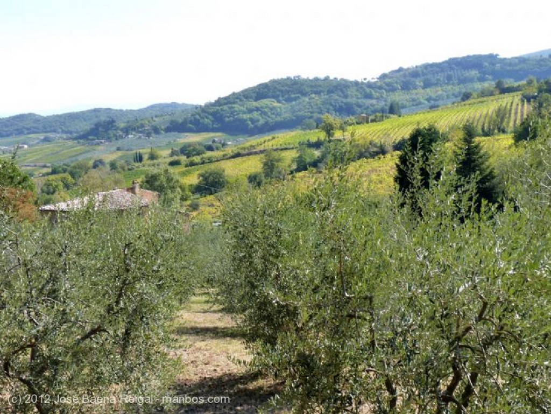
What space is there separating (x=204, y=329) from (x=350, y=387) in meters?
19.7

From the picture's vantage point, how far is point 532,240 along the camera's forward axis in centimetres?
623

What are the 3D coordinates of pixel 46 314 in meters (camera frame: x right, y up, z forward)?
(-3.84, -1.80, 8.19)

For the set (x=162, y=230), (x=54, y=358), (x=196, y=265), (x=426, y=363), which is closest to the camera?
(x=426, y=363)

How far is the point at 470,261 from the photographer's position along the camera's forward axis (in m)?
5.83

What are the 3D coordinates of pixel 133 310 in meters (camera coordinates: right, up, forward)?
(-2.78, -2.02, 9.55)

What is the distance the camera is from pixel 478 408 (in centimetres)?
545

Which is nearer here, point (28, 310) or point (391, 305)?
point (391, 305)

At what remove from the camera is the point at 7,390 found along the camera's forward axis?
28.1 feet

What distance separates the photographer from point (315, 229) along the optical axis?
8375 mm

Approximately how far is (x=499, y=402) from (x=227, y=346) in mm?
16882

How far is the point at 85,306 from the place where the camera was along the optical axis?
348 inches

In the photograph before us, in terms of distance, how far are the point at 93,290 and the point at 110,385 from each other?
1793mm

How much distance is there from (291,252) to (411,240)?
351 cm

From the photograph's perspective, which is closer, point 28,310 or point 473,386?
point 473,386

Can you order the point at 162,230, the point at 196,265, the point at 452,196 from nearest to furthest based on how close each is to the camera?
the point at 452,196, the point at 162,230, the point at 196,265

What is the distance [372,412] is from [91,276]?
235 inches

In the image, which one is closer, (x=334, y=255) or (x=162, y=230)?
(x=334, y=255)

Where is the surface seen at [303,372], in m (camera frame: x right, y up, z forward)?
(0.39, -2.33, 6.89)

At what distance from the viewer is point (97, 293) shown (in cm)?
945

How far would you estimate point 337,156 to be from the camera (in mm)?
7945

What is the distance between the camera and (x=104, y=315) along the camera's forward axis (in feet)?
29.8

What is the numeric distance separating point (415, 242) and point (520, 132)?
56294 mm
